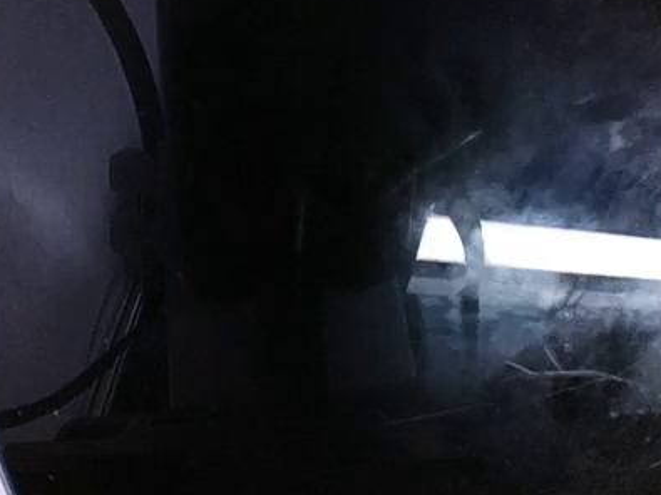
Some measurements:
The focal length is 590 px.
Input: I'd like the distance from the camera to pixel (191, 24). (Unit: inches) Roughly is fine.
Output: About 2 inches.
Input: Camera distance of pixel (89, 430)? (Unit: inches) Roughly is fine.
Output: About 2 inches.
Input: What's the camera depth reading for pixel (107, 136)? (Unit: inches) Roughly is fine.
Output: About 2 inches.
